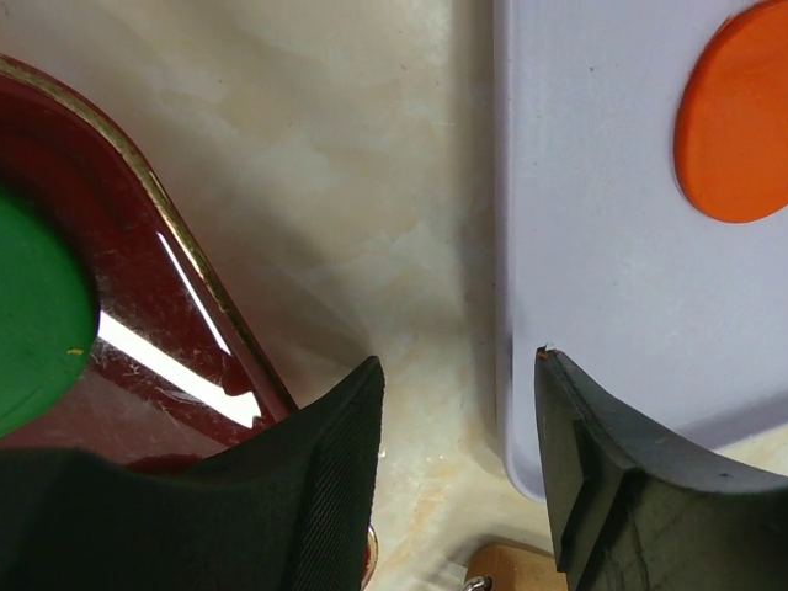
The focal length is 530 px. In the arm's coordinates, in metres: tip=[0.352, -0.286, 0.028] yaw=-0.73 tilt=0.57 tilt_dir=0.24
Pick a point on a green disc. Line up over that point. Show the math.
Green disc: at (14, 294)
Spot straight below the gripper: (453, 346)
Error right in the image ≈ -0.095 m
Error up in the image ≈ 0.036 m
Image right, in the arm's axes = (cos(yaw), sin(yaw)) = (cos(-0.73), sin(-0.73)) = (0.745, -0.667)
Image up, in the arm's axes = (-sin(yaw), cos(yaw)) = (0.667, 0.745)
Move = error right × image right + error up × image up = -0.095 × (0.745, -0.667) + 0.036 × (0.667, 0.745) = (-0.047, 0.090) m
New position = tip + move = (0.352, -0.286) + (-0.047, 0.090) = (0.305, -0.196) m
Distance to move = √((-0.047)² + 0.090²) = 0.102 m
Lined up already (within 0.02 m)? 0.102 ≥ 0.02, so no
